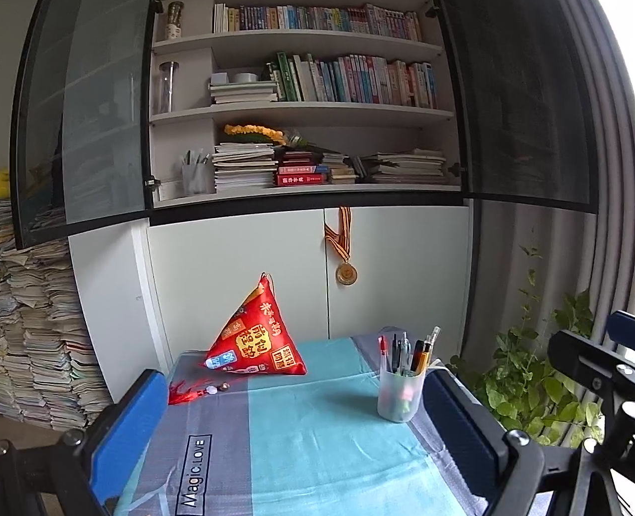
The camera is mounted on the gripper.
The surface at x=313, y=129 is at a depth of 44.8 in.
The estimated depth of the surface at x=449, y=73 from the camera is 35.0 in.
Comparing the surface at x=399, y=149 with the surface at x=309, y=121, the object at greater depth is the surface at x=399, y=149.
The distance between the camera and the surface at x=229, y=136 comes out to 37.5 in.
